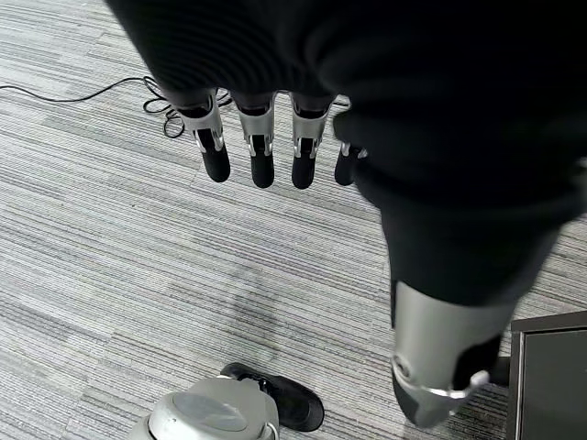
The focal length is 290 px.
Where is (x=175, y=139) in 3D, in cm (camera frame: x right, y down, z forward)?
(-30.6, -24.4, 70.2)

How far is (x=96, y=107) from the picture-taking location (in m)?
0.737

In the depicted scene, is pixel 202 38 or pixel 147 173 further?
pixel 147 173

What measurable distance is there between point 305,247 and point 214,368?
28.9 cm

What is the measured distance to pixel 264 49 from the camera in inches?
2.43

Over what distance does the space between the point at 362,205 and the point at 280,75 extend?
0.586 meters

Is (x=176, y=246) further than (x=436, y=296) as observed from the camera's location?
Yes

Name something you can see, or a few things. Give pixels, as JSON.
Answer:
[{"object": "grey floor", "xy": [111, 248]}]

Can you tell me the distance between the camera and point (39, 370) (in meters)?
0.537

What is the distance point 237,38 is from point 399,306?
0.258 ft

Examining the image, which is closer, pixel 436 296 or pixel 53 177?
pixel 436 296

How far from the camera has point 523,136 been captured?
4.4cm

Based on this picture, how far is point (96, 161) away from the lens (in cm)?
68.5

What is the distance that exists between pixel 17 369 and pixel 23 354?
29 mm

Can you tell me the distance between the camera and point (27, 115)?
73.0cm

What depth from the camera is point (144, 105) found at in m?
0.736

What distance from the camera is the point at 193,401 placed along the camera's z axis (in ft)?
0.794

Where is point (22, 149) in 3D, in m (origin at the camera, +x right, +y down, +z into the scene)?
(-0.689, -0.221, 0.699)
